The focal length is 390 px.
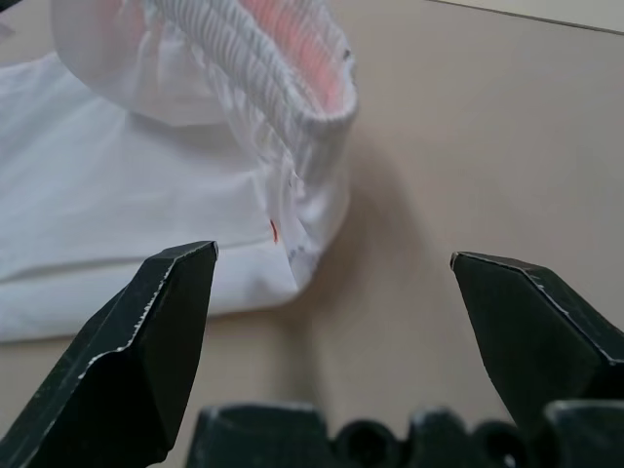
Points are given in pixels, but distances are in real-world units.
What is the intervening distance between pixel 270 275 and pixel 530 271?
0.084 meters

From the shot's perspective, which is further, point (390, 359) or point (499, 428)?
point (390, 359)

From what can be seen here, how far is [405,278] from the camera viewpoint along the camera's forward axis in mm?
128

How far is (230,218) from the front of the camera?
0.153 metres

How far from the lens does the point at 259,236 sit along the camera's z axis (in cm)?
14.2

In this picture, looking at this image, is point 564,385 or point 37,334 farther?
point 37,334

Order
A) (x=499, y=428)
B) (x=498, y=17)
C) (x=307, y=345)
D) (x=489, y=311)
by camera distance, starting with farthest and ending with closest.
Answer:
1. (x=498, y=17)
2. (x=307, y=345)
3. (x=489, y=311)
4. (x=499, y=428)

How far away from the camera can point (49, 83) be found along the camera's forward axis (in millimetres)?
276

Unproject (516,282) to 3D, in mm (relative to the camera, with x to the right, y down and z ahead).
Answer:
(40, 9, 75)

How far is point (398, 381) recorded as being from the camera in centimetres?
10.9

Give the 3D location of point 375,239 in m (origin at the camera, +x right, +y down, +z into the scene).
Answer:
(0.024, 0.002, 0.140)

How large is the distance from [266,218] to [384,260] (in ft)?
0.149

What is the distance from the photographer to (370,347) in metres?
0.117

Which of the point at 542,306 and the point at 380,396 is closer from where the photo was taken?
the point at 542,306

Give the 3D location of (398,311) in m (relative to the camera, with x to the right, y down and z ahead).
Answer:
(0.028, 0.025, 0.122)

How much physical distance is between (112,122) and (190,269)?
19.0 centimetres

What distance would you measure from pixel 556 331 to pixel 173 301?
0.216 feet

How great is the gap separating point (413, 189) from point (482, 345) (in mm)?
76

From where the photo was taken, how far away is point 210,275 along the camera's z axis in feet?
0.300

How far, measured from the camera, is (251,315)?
0.432 ft

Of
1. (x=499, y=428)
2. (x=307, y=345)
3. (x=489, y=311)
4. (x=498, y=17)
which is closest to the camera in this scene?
(x=499, y=428)

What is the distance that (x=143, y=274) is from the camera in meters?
0.070
